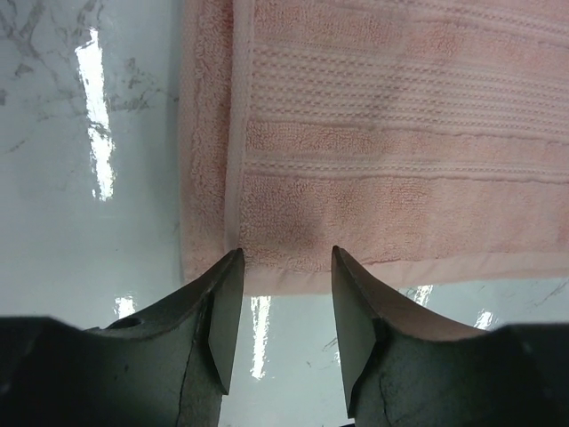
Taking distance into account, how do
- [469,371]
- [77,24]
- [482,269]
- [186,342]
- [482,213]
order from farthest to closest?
[482,269] → [482,213] → [77,24] → [186,342] → [469,371]

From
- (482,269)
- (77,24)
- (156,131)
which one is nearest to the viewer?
(77,24)

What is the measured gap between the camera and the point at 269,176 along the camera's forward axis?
0.152 metres

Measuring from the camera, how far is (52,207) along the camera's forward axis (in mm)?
133

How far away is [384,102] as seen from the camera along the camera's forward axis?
0.503 ft

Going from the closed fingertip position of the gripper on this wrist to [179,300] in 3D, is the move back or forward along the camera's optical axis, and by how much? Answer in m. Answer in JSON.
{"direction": "back", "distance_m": 0.058}

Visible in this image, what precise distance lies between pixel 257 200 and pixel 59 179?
0.076 m

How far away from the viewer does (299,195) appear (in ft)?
0.513

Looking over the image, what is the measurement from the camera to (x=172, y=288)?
165mm

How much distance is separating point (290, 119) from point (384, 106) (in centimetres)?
4.3

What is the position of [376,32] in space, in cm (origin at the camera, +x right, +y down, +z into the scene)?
(3.5, -7.3, 13.8)

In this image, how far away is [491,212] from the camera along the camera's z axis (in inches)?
7.53

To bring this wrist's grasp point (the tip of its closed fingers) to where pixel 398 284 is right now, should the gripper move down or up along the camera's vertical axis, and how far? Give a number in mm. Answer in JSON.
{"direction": "down", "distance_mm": 21}

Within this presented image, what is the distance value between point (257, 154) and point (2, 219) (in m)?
0.100

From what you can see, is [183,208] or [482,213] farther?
[482,213]

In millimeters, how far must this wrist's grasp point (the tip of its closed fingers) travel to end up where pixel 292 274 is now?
28

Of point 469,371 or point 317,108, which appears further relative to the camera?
point 317,108

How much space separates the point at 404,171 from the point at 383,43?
0.185 ft

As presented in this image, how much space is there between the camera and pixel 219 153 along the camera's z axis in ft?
0.468

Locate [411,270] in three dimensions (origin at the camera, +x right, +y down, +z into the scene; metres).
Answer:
(0.068, 0.032, 0.196)

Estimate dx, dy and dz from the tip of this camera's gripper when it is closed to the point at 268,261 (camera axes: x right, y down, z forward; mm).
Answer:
(-9, 3, 16)

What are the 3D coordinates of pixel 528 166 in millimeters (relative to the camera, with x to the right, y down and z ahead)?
(127, -26, 184)

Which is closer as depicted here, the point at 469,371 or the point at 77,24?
the point at 469,371

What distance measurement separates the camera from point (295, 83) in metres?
0.139

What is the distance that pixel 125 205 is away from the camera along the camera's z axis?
0.141m

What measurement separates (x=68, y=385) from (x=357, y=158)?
0.137 m

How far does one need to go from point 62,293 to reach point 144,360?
0.127m
